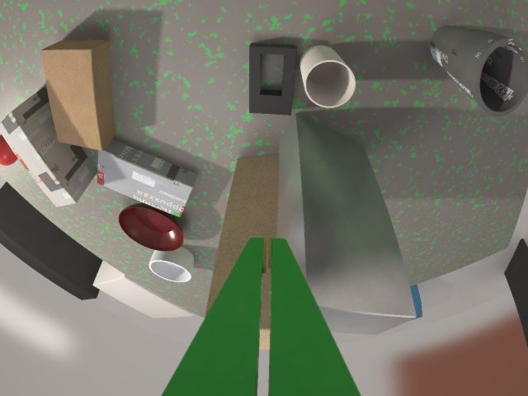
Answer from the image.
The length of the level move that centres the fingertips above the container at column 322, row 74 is 2.3 inches.
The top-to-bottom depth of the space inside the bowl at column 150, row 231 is 1.0 inches.
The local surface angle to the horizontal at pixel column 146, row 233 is 46°.
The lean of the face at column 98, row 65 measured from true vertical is 0°.
